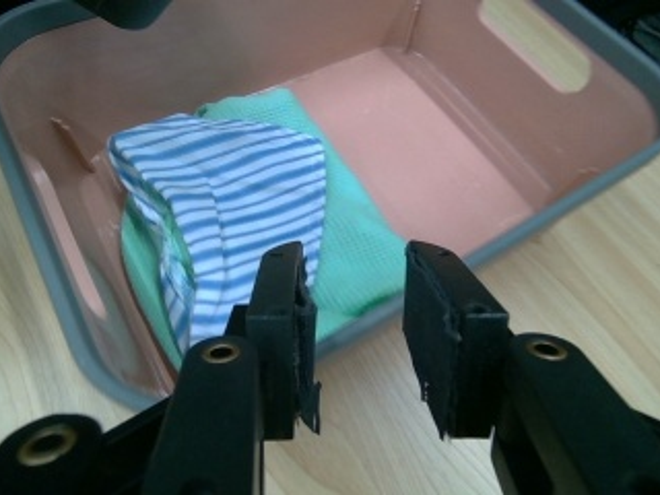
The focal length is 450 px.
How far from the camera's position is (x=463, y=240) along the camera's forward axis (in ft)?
0.852

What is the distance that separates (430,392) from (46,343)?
0.203 m

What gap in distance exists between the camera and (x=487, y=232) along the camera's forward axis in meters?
0.264

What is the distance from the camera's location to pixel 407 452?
0.207 meters

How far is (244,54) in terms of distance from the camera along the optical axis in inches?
10.69

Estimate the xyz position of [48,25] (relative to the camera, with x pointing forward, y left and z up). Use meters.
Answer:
(0.199, 0.128, 0.101)

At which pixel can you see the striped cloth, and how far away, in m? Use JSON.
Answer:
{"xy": [221, 186], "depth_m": 0.229}

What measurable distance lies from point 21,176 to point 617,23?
1759 mm

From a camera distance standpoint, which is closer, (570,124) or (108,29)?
(108,29)

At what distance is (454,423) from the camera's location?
0.256 ft

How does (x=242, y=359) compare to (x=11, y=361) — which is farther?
(x=11, y=361)

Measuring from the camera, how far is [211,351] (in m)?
0.070

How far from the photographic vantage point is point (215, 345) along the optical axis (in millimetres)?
71

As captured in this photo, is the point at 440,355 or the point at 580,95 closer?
the point at 440,355

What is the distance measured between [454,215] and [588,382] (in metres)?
0.211

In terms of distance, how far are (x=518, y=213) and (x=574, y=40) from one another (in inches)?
3.77

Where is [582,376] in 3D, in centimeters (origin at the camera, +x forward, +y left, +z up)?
(6.4, -3.5, -1.8)

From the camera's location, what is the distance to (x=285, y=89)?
0.273 m
